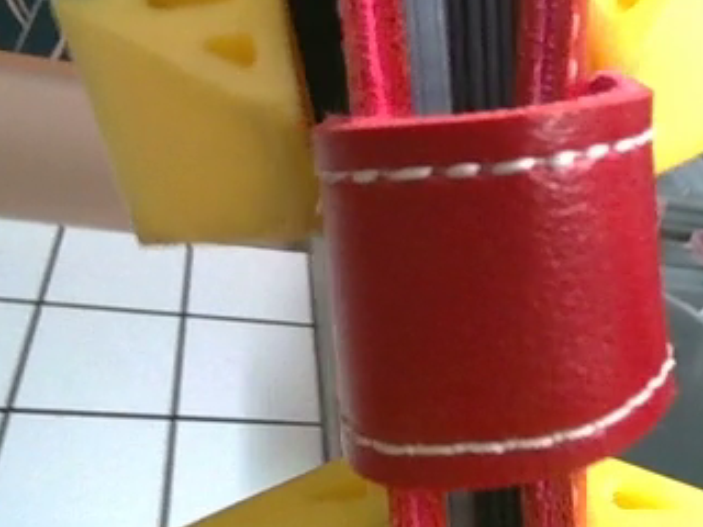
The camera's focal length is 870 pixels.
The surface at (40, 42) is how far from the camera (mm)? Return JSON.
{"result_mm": 711}
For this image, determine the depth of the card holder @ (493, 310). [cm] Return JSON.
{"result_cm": 5.5}
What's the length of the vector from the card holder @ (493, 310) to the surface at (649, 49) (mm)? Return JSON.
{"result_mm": 43}
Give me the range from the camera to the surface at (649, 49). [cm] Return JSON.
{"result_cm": 8.3}
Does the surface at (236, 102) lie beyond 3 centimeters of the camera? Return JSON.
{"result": true}
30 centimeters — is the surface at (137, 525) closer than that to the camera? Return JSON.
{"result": false}
